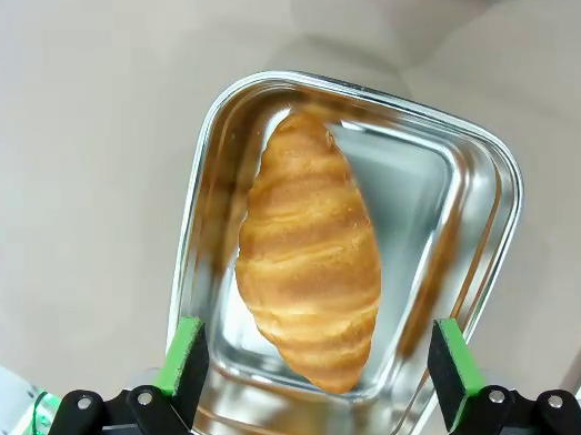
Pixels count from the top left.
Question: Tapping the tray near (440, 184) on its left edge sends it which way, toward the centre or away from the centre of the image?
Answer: Away from the centre

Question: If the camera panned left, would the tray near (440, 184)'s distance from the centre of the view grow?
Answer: Yes

